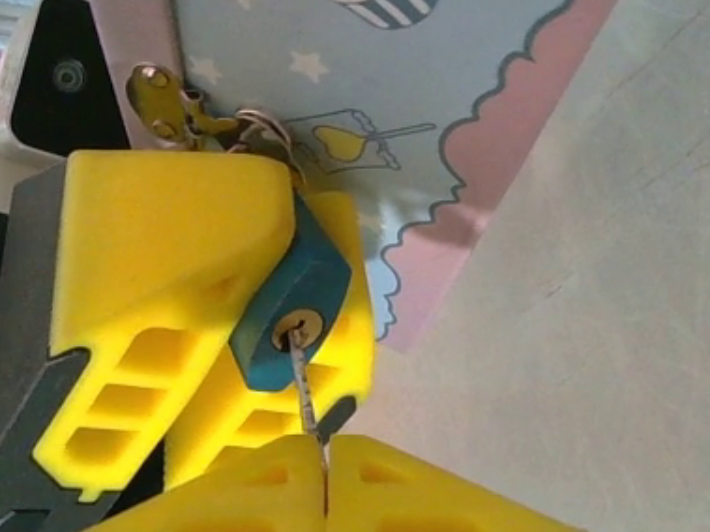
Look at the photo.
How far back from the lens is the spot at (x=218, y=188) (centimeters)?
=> 10.9 centimetres
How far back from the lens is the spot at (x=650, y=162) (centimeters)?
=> 19.4 centimetres
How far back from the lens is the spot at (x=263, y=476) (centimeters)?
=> 8.3 centimetres
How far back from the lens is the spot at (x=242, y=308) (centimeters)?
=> 11.0 centimetres
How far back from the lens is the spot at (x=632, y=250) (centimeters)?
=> 20.0 centimetres
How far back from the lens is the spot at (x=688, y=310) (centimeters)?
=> 17.9 centimetres
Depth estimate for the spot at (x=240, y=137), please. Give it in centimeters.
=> 12.7 centimetres
